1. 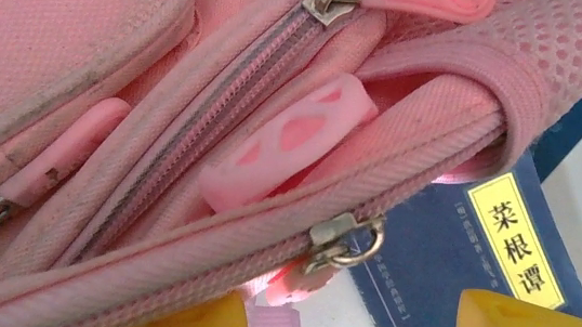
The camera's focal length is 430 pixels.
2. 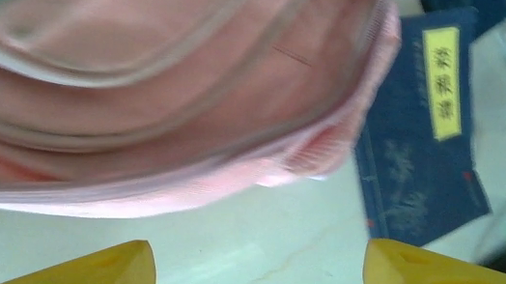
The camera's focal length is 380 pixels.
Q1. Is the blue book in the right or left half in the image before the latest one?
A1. right

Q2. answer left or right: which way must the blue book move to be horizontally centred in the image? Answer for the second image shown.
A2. left

